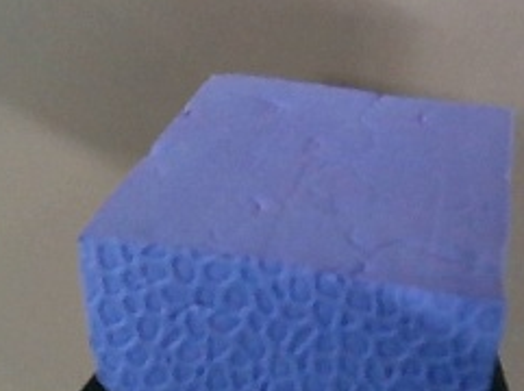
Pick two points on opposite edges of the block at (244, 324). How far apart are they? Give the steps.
Physical span: about 5.6 cm
Endpoints: (88, 304), (493, 356)
Span in pixels = sqrt((493 - 88)^2 + (356 - 304)^2) = 408 px
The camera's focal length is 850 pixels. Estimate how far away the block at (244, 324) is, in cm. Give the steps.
Distance = focal length * physical span / span in pixels = 850 * 5.6 / 408 = 11.7 cm
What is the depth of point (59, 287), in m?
0.262
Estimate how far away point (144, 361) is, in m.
0.119
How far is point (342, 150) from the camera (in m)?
0.141
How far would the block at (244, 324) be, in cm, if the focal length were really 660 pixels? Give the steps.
Distance = focal length * physical span / span in pixels = 660 * 5.6 / 408 = 9.1 cm
